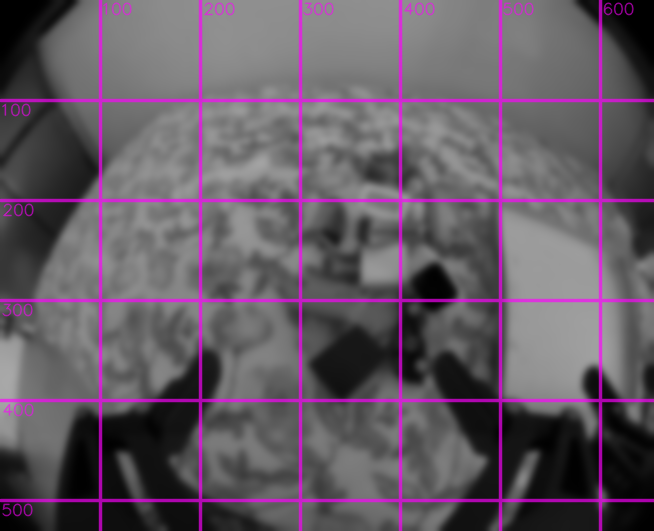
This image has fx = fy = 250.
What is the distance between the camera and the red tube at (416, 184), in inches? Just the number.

10.0

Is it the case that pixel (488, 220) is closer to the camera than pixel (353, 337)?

No.

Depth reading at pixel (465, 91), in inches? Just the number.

14.2

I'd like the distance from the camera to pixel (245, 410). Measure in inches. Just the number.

7.5

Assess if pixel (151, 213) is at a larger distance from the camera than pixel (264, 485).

Yes.

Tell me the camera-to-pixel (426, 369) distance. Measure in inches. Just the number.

6.5

